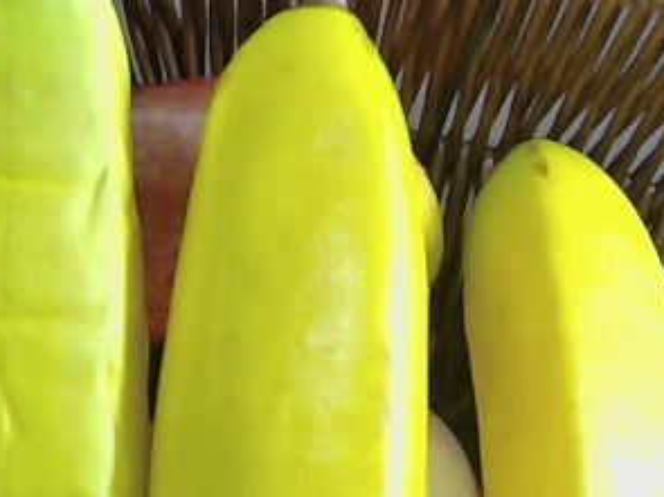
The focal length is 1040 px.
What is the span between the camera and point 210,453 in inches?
5.77

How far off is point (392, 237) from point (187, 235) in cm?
3.3

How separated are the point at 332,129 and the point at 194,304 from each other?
3.5 centimetres

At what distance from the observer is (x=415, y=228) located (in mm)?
166

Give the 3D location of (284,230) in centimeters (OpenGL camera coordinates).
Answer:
(-0.7, 0.3, -15.5)

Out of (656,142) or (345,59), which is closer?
(345,59)

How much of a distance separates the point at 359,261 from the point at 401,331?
12mm

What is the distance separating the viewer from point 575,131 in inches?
9.74

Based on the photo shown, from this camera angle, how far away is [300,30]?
0.176m

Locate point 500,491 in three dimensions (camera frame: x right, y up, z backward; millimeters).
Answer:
(29, -42, -186)

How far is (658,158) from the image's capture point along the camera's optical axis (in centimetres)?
24.8

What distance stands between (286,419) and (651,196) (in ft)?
0.460

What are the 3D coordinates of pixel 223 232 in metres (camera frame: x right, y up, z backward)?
(-0.016, 0.002, -0.158)

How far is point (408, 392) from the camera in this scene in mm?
153

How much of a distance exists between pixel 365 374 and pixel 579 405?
0.050 m

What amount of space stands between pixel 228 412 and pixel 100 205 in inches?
1.52

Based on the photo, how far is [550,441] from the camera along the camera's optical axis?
182 millimetres

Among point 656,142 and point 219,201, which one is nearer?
point 219,201

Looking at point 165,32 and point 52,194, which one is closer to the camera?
point 52,194

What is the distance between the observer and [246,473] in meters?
0.144

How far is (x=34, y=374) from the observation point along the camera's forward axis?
5.84 inches
